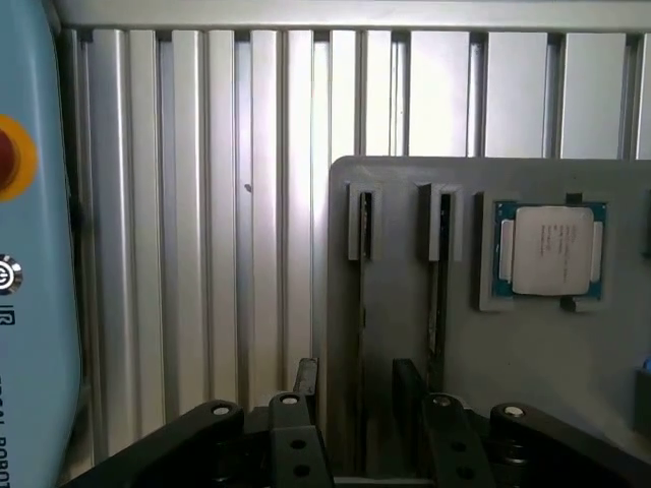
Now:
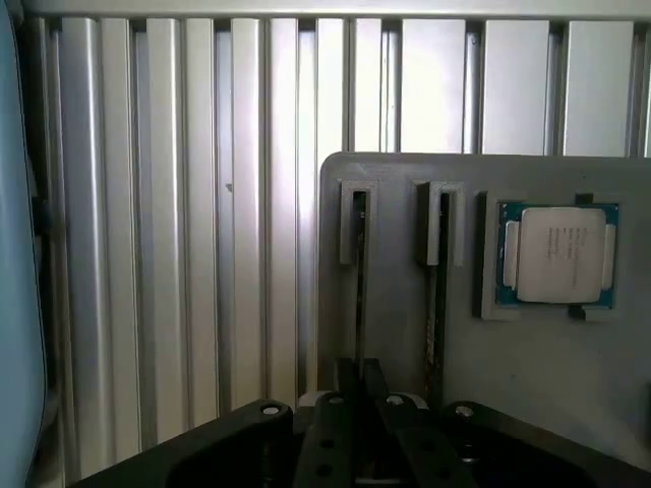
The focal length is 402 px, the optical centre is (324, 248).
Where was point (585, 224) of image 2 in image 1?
[574, 221]
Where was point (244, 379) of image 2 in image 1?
[261, 366]
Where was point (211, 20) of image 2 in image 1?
[232, 32]
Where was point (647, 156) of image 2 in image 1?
[638, 158]
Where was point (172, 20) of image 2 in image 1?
[196, 32]
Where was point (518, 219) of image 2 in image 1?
[512, 217]
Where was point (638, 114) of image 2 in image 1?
[628, 120]
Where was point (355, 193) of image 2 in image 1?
[362, 194]
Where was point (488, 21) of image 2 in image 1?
[491, 33]
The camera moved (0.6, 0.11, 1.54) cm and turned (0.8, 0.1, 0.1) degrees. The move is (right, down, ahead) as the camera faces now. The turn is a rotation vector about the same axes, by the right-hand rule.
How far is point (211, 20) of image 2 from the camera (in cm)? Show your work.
Match in image 1: (232, 32)
Lens distortion: small
Corrected for the turn = (232, 32) rotated by (-0.8, -0.1, -0.1) degrees = (232, 39)
Disparity in x = 232 - 211 = 21 px
Pixels from centre = 232 - 324 = -92 px
Depth = (focal length * move right - pixels from centre * move ahead) / disparity = (402 * 0.6 - (-92) * 1.54) / 21 = (241.2 - (-141.68)) / 21 = 382.88 / 21 = 18.2 cm
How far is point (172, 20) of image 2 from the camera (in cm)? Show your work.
Match in image 1: (196, 32)
Lens distortion: small
Corrected for the turn = (196, 32) rotated by (-0.8, -0.1, -0.1) degrees = (196, 39)
Disparity in x = 196 - 172 = 24 px
Pixels from centre = 196 - 324 = -128 px
Depth = (focal length * move right - pixels from centre * move ahead) / disparity = (402 * 0.6 - (-128) * 1.54) / 24 = (241.2 - (-197.12)) / 24 = 438.32 / 24 = 18.3 cm
